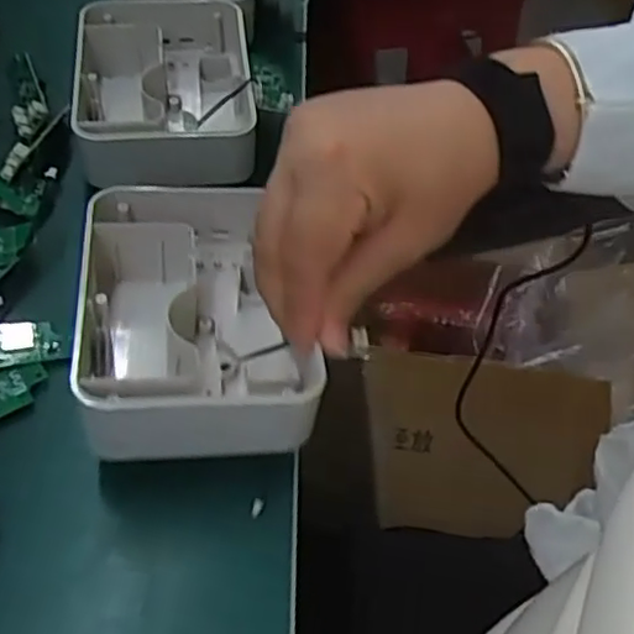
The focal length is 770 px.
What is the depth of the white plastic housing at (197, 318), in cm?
35.3
